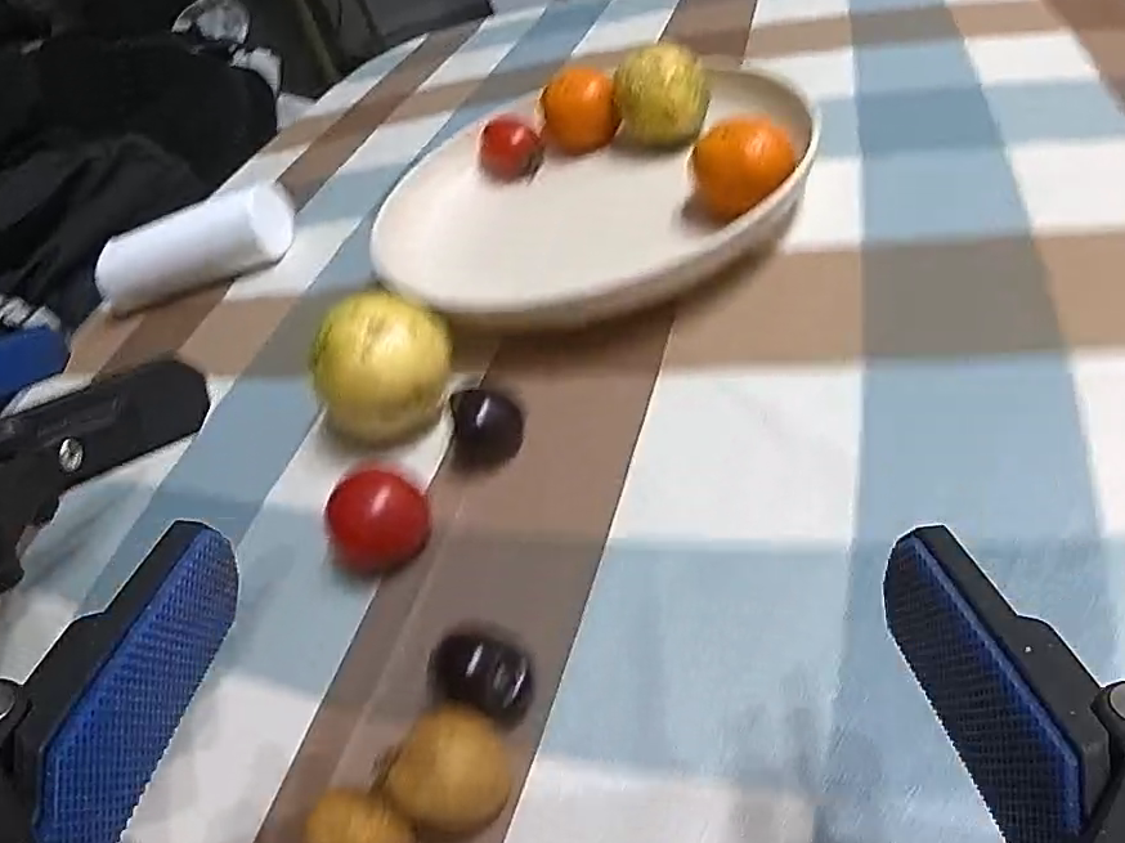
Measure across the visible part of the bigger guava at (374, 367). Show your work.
True size ~ 5.1 cm
Endpoints: (309, 367), (452, 367)
Size in the image = 452 - 309 = 143 px
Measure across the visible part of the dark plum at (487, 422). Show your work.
True size ~ 2.9 cm
Endpoints: (487, 385), (487, 471)
Size in the image = 471 - 385 = 86 px
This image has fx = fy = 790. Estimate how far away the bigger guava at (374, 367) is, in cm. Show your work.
Depth = focal length * true size / size in the image = 790 * 5.1 / 143 = 28.2 cm
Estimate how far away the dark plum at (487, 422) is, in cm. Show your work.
Depth = focal length * true size / size in the image = 790 * 2.9 / 86 = 26.6 cm
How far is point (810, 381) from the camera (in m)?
0.246
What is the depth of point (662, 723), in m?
0.172
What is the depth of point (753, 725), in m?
0.164
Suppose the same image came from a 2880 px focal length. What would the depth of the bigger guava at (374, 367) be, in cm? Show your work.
Depth = focal length * true size / size in the image = 2880 * 5.1 / 143 = 102.7 cm
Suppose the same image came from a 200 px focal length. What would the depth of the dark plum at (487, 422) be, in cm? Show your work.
Depth = focal length * true size / size in the image = 200 * 2.9 / 86 = 6.7 cm
